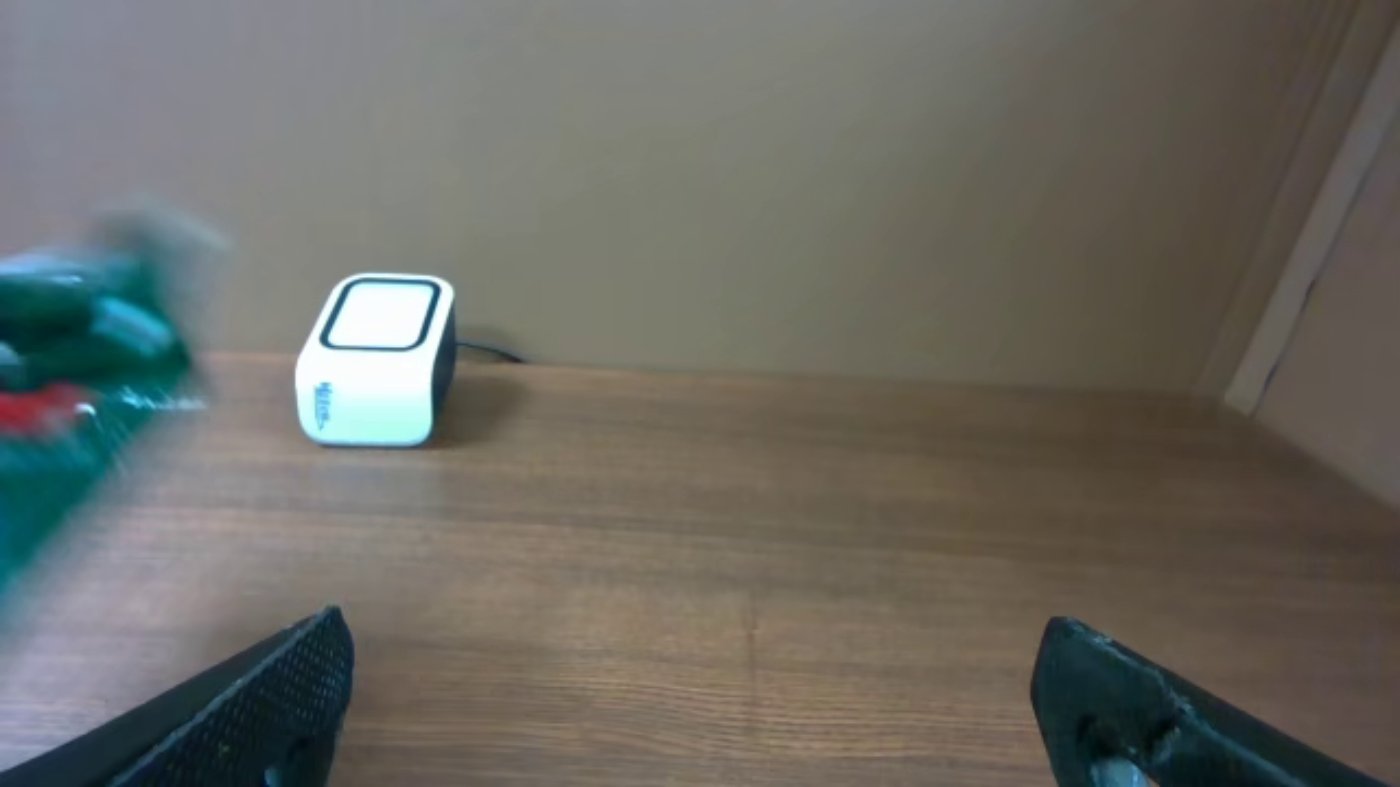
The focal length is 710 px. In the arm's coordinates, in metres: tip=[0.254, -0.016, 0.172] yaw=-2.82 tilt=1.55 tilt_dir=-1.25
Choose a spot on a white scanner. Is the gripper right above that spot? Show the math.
White scanner: at (377, 361)
Spot straight below the gripper: below the image
Error right in the image ≈ -0.204 m
Error up in the image ≈ 0.358 m
Image right, in the arm's axes = (cos(yaw), sin(yaw)) = (cos(-2.82), sin(-2.82)) = (-0.949, -0.316)
Image up, in the arm's axes = (-sin(yaw), cos(yaw)) = (0.316, -0.949)
Move = error right · image right + error up · image up = -0.204 · (-0.949, -0.316) + 0.358 · (0.316, -0.949) = (0.307, -0.275) m
Target = tip + move = (0.254, -0.016) + (0.307, -0.275) = (0.561, -0.291) m
Length of the move = √(0.307² + (-0.275)²) = 0.412 m
Lined up (within 0.02 m)? 0.412 ≥ 0.02, so no
